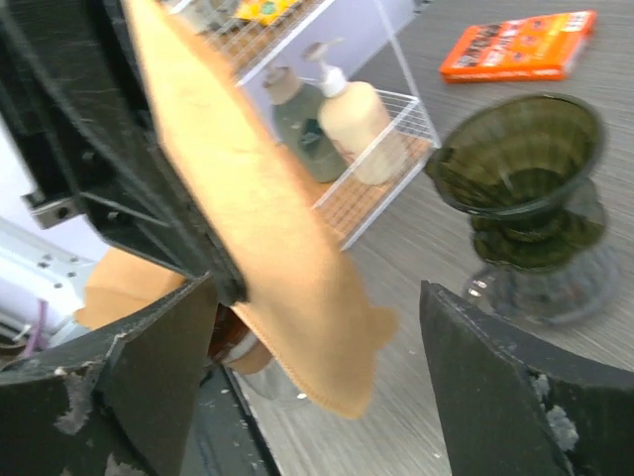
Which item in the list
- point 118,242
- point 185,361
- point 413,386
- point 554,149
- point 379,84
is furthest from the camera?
point 379,84

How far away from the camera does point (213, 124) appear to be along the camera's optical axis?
14.3 cm

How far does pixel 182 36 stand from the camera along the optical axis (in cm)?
14.1

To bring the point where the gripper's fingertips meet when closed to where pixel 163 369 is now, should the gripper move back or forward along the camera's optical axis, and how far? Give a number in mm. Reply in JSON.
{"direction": "back", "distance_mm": 46}

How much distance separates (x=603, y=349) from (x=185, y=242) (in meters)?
0.334

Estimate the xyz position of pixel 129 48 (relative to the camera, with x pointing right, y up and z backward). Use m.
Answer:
(-0.064, 0.064, -0.145)

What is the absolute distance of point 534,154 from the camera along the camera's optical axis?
309 mm

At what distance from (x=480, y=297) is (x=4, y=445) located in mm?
325

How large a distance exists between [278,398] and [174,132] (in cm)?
38.4

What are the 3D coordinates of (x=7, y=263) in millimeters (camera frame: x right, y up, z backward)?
(-320, -26, -443)

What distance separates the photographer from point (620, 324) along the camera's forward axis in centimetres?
33.4

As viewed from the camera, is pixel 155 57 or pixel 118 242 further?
pixel 118 242

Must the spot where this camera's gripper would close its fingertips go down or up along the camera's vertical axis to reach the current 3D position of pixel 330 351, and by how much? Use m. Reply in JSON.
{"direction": "down", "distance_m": 0.026}

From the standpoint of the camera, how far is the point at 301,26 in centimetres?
40.4

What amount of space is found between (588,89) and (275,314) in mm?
510

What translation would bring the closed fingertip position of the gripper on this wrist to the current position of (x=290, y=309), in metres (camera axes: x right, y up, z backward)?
(-0.009, -0.009, -0.008)

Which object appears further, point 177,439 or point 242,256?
point 242,256

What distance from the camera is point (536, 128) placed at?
299mm

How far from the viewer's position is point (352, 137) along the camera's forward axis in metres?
0.513

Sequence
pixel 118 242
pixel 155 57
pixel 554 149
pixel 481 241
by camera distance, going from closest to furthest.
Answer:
1. pixel 155 57
2. pixel 118 242
3. pixel 554 149
4. pixel 481 241

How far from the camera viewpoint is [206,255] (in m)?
0.157

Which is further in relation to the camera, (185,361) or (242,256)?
(242,256)

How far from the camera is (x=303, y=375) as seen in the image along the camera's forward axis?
167mm

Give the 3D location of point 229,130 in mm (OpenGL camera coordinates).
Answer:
(-29, 36, -143)

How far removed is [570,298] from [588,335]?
0.049m

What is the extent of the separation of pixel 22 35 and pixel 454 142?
0.857 feet

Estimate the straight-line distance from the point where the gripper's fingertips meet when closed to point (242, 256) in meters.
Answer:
0.029
